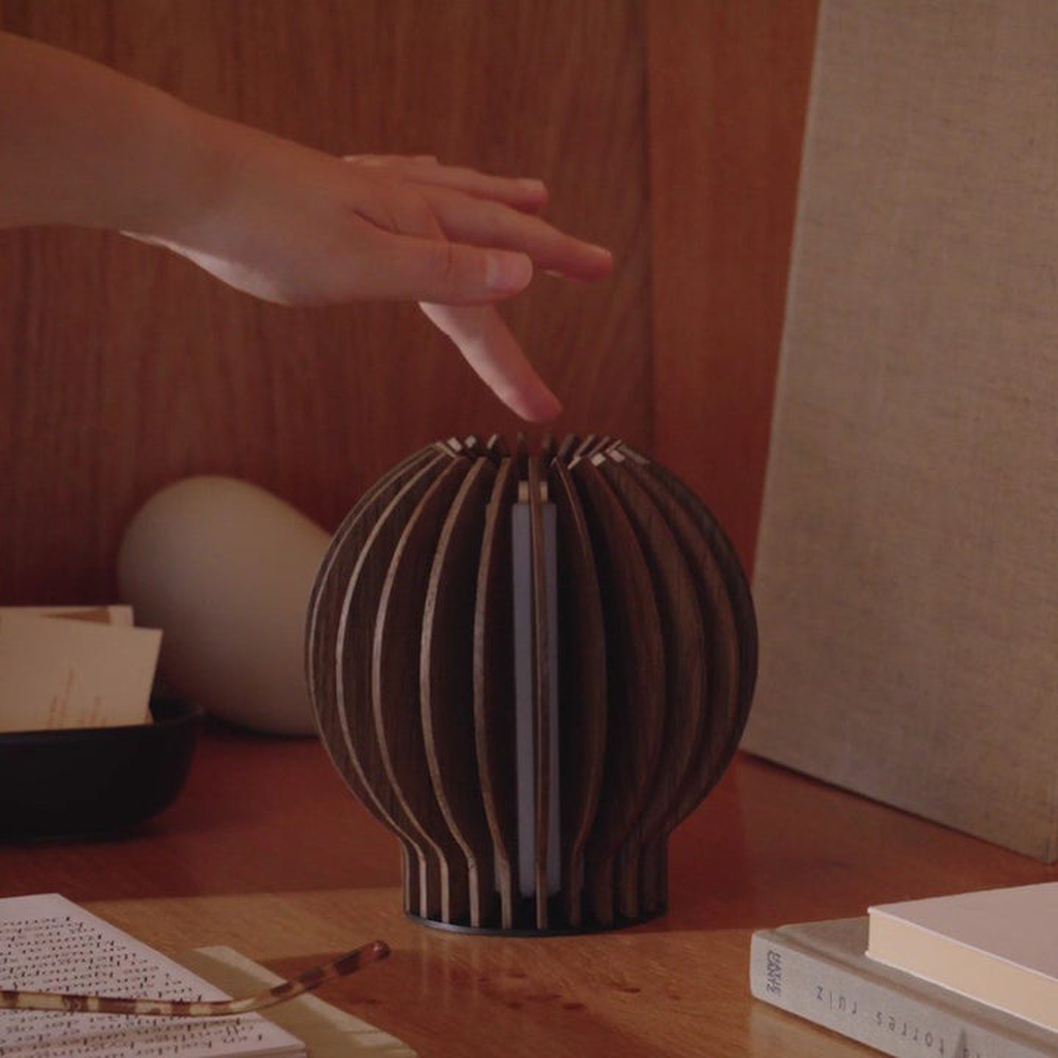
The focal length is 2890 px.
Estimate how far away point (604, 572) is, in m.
1.16
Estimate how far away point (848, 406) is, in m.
1.44
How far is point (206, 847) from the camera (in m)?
1.32
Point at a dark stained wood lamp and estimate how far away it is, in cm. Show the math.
Location: (531, 675)
Endpoints: (522, 441), (540, 930)
Size in pixels = √((540 − 522)² + (930 − 441)²) = 489 px
Actual size ≈ 19.5 cm
Distance from the camera = focal length × actual size ÷ size in pixels = 2890 × 19.5 ÷ 489 = 115.2 cm
